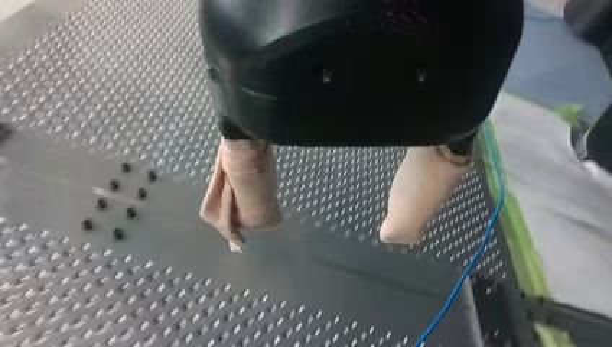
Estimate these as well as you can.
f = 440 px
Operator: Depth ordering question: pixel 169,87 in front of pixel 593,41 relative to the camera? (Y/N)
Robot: Y
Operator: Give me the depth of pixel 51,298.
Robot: about 14.9 inches
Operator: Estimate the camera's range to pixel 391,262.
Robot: about 21.6 inches
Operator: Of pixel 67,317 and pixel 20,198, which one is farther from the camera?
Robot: pixel 20,198
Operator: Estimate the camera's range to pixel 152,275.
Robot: about 16.7 inches
